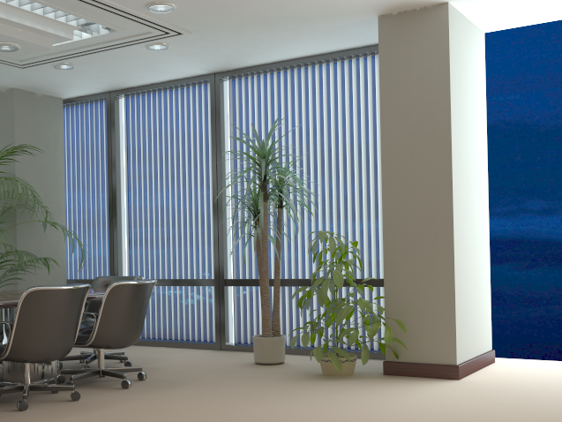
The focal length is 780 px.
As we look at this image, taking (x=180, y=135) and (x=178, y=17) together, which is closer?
(x=178, y=17)

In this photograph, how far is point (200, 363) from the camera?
7.44 metres

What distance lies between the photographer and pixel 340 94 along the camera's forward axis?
794cm

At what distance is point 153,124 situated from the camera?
9.17 m

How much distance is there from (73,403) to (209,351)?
299 centimetres

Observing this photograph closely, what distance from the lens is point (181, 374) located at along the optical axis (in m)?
6.73

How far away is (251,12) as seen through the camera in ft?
21.4

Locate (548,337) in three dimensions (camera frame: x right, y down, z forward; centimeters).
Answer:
(1055, 503, 3140)

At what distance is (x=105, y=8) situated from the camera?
6.20 m

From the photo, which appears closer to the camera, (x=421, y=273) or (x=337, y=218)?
(x=421, y=273)

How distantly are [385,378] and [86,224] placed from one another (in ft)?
15.5

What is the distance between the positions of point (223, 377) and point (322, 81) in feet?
10.8

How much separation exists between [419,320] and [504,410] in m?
1.49

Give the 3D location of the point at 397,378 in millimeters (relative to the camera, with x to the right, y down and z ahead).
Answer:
(954, 1376, 6414)

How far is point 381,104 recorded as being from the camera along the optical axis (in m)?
6.72

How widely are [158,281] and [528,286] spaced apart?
25.5 m

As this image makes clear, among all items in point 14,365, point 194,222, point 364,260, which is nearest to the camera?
point 14,365

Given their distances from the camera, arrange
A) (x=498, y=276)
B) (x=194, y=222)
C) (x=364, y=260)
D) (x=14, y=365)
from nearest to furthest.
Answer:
(x=14, y=365) < (x=364, y=260) < (x=194, y=222) < (x=498, y=276)

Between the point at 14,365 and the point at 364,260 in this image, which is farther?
the point at 364,260

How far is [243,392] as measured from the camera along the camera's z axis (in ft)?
19.1

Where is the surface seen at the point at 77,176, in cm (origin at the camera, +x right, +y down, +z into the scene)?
(-259, -44, 976)

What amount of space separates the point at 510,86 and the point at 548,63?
1.67m

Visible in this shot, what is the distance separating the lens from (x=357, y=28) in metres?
7.12
